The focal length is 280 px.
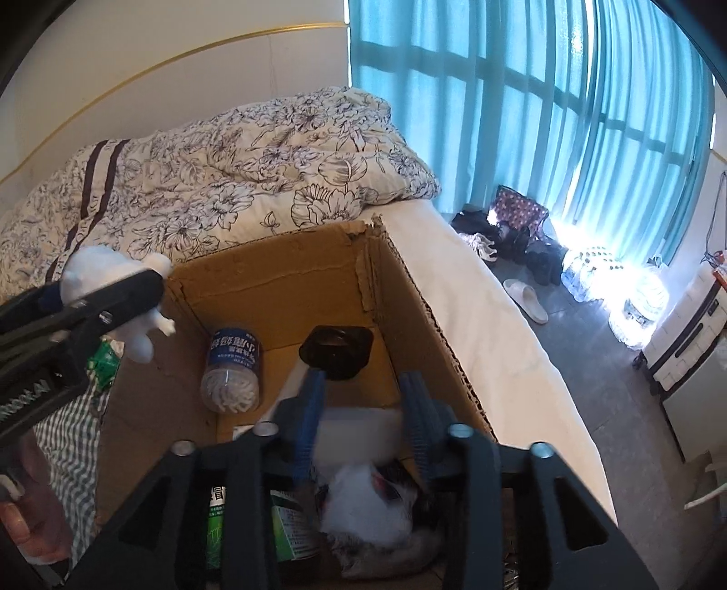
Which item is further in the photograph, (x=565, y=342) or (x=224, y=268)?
(x=565, y=342)

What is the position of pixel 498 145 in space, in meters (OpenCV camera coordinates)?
(0.789, -0.934, 1.310)

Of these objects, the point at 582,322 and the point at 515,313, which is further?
the point at 582,322

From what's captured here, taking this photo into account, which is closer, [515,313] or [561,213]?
[515,313]

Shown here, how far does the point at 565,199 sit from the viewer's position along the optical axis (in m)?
1.572

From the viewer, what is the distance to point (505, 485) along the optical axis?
0.060 m

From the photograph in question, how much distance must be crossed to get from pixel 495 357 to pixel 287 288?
0.253m

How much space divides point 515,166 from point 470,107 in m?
0.558

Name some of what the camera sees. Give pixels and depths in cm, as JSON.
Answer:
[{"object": "blue label", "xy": [232, 369], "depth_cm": 25.5}, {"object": "open cardboard box", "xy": [408, 290], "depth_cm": 18.4}]

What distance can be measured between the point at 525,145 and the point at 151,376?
196.9 centimetres

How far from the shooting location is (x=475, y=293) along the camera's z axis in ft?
1.269

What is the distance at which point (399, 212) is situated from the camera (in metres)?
0.553

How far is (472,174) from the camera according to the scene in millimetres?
1469

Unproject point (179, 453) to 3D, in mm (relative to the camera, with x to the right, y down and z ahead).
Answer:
(-54, 44, 61)

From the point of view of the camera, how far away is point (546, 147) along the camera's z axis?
128.8 centimetres

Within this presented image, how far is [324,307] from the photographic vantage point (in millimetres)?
305

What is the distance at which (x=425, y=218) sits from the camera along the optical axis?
0.537 meters

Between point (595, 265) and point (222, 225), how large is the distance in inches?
63.27
